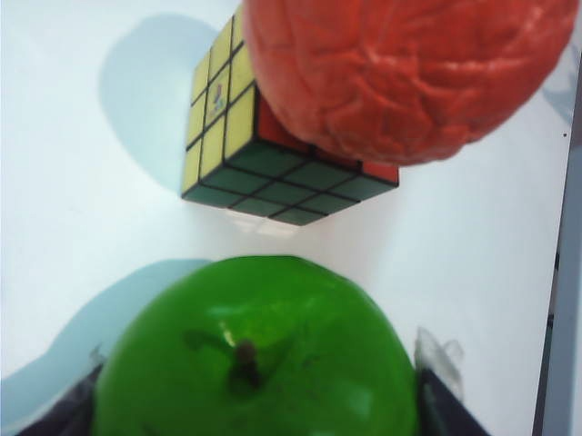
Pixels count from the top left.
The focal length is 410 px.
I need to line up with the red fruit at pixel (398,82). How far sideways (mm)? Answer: 27 right
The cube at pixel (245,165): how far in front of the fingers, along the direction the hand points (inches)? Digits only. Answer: 2
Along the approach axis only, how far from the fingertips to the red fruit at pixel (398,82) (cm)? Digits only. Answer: 1
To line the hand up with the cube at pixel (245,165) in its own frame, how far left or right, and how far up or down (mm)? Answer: 7 left, 33 up
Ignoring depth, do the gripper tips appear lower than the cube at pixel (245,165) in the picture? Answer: yes
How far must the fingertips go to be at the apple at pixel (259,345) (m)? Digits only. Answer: 0.01
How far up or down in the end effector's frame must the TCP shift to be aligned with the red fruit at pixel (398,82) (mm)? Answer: 65 up
